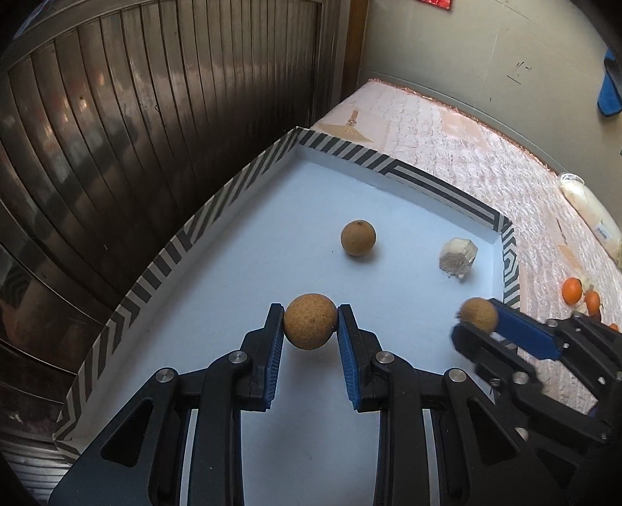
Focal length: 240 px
Depth reading at the spot at pixel (416,288), in metres? Round it. Digits only.
0.16
The spot at pixel (222,383) is less than 0.14 m from camera, true? True or false?
True
Camera-to-spot at pixel (109,167) range, in metres? Round it. Digits only.
0.15
